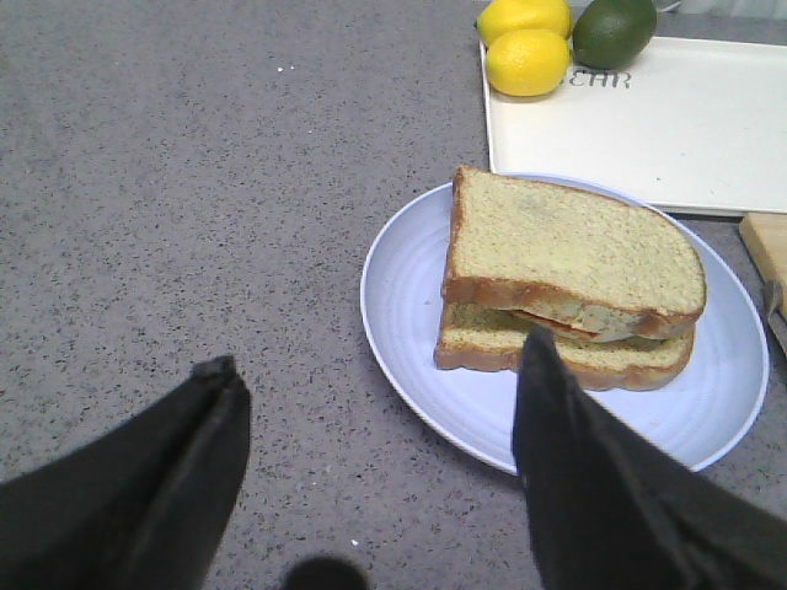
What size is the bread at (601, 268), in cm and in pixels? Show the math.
Actual size ≈ 13.8 cm
Opposite edges: (450, 237), (704, 290)
Apparent size = √((704 − 450)² + (290 − 237)²) = 259 px
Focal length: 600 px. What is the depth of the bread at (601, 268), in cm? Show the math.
Depth = focal length × actual size / apparent size = 600 × 13.8 / 259 = 32.0 cm
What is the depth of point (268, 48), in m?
0.594
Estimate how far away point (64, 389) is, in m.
0.322
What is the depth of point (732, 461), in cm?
31.5
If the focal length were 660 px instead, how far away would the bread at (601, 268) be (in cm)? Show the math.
Depth = focal length × actual size / apparent size = 660 × 13.8 / 259 = 35.2 cm
